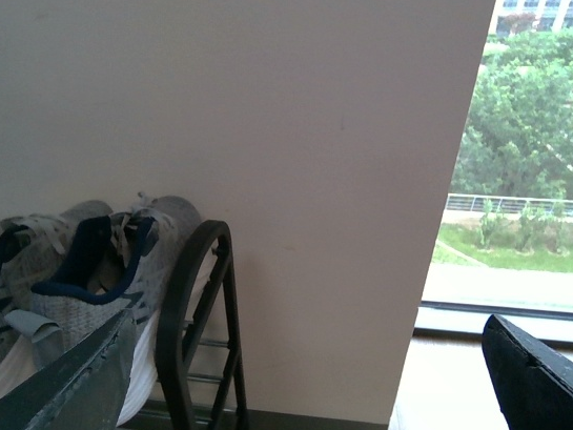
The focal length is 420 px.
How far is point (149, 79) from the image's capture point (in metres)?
0.463

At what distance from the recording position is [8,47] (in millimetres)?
466

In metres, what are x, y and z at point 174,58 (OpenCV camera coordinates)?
(-0.121, -0.168, 0.451)

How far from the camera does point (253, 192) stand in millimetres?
508

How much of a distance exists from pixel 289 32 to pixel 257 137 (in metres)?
0.115

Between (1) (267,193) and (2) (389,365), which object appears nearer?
(1) (267,193)

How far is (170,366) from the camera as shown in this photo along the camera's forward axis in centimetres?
30.3

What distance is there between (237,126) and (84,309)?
0.259m

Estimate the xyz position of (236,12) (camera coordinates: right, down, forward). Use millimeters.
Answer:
(-51, -204, 425)

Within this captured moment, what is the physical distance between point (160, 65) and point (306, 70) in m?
0.159

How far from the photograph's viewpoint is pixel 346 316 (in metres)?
0.593

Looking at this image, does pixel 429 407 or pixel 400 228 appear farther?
pixel 429 407

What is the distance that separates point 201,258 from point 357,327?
321mm

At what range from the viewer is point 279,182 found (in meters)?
0.501

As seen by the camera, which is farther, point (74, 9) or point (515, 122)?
point (515, 122)

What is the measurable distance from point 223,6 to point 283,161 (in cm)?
17.1

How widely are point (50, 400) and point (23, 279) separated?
0.307 meters

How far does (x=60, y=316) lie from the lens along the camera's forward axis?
0.976ft

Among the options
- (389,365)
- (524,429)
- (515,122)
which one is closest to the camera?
(524,429)

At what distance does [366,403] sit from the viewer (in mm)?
711

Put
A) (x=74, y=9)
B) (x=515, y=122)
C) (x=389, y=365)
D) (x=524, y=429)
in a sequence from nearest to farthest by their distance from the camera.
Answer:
(x=524, y=429) → (x=74, y=9) → (x=389, y=365) → (x=515, y=122)

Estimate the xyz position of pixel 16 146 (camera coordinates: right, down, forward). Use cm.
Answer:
(-33.4, -8.5, 50.8)

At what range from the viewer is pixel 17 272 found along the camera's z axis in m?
0.320
